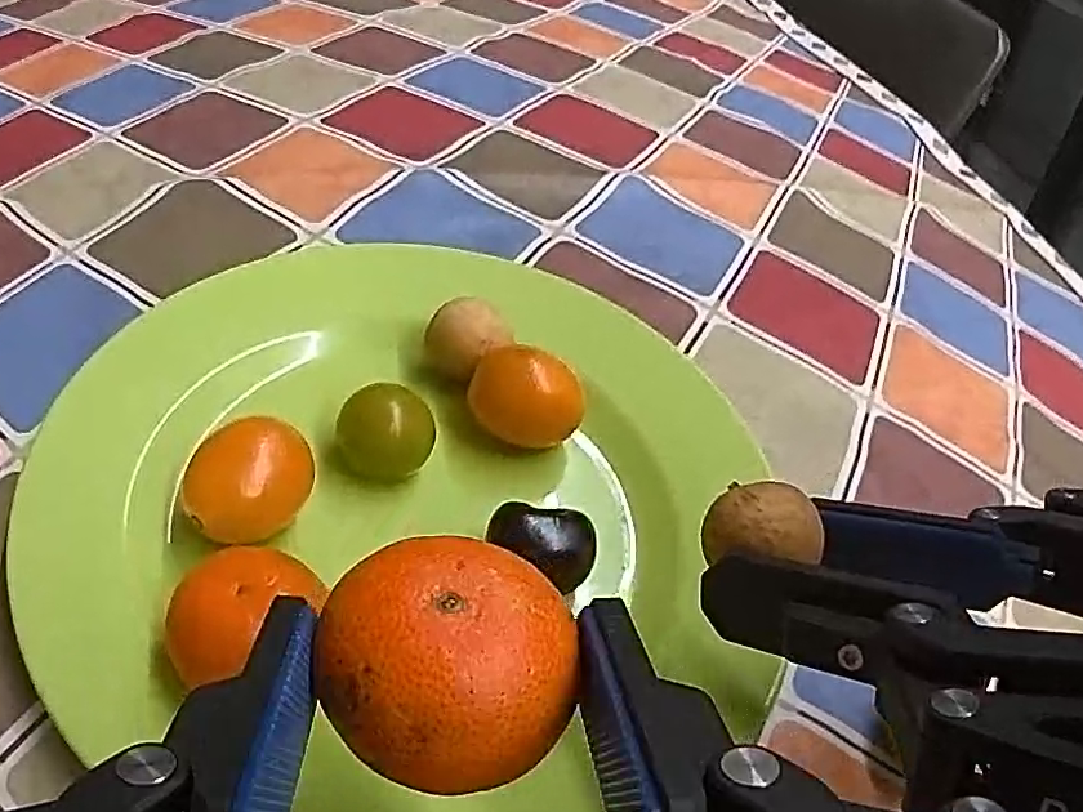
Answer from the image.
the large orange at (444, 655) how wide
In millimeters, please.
38 millimeters.
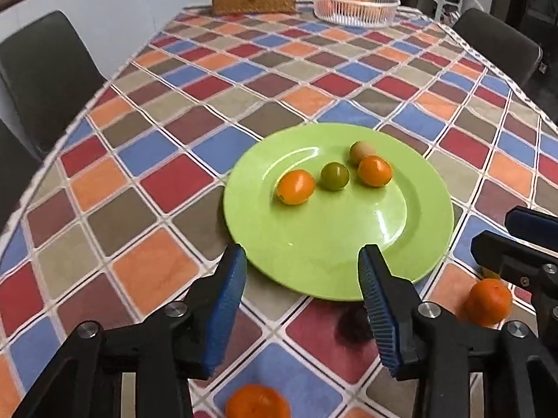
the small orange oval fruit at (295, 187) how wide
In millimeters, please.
31 millimeters.
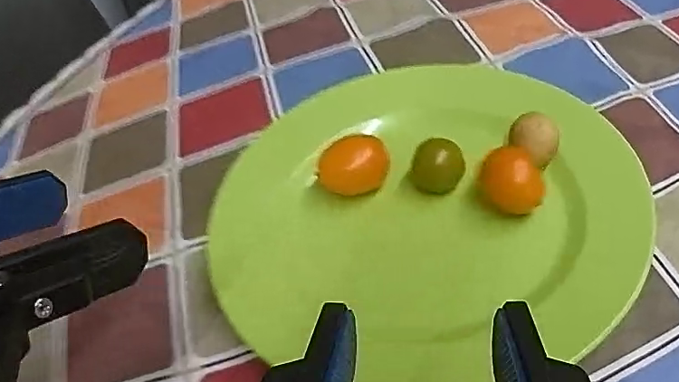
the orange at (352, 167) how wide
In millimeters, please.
37 millimeters.
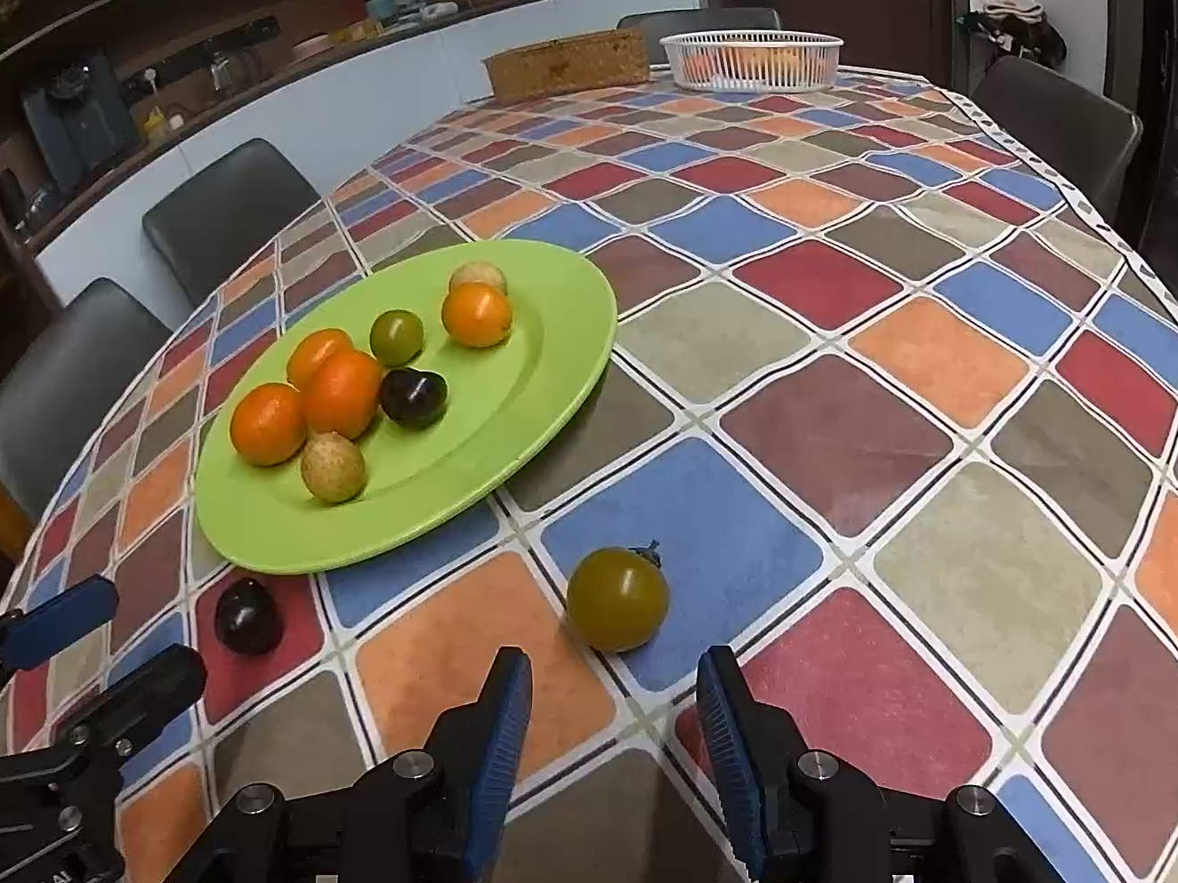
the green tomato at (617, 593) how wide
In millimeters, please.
27 millimeters.
